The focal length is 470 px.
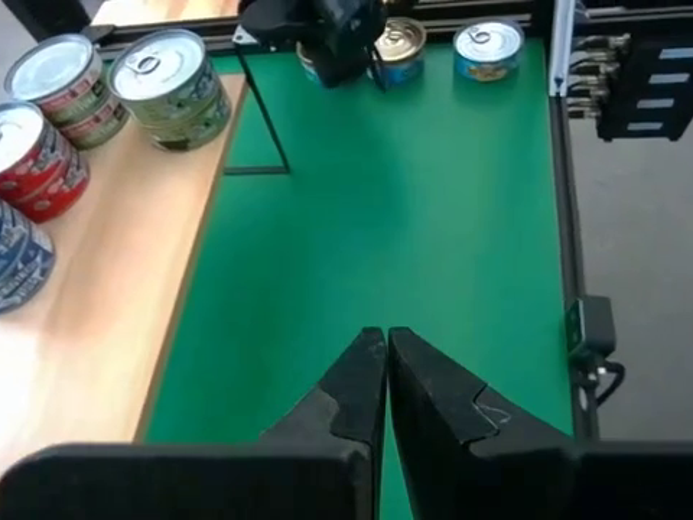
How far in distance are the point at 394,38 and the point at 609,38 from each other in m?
0.283

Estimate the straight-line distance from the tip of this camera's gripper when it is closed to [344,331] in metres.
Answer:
0.360

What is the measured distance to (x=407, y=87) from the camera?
2.011 feet

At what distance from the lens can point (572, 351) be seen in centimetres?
39.5

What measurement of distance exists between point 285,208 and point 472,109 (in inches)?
10.26

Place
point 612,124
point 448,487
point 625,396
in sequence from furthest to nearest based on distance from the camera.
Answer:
point 625,396
point 612,124
point 448,487

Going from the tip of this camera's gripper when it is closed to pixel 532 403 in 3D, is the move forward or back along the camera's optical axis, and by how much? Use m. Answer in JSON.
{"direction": "forward", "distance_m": 0.294}

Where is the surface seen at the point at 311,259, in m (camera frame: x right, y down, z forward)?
(-0.039, -0.001, 0.513)

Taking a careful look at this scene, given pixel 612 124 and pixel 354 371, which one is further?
pixel 612 124

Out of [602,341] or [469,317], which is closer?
[602,341]

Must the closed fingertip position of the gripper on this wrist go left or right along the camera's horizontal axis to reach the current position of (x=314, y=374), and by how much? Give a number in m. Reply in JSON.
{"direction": "left", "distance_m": 0.041}

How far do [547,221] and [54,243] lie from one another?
0.468m

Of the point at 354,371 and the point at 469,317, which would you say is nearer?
the point at 354,371

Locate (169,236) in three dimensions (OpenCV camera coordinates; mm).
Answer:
(-143, -19, 375)

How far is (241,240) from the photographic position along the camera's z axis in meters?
0.541

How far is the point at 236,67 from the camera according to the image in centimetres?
69.8

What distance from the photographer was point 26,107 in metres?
0.389

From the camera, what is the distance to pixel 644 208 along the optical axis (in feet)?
4.449

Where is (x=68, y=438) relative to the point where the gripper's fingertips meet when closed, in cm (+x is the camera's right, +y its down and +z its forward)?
(-19.4, 9.8, 19.5)

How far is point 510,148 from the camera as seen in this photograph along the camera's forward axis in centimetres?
53.9

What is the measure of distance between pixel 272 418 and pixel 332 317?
0.113 metres

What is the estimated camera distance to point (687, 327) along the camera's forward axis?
46.66 inches

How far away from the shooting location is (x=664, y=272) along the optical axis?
49.63 inches

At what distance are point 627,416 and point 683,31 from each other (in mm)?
885

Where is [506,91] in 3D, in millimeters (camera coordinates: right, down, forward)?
(197, -208, 580)

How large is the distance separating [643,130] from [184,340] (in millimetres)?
718

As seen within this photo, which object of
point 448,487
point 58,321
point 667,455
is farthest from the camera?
point 58,321
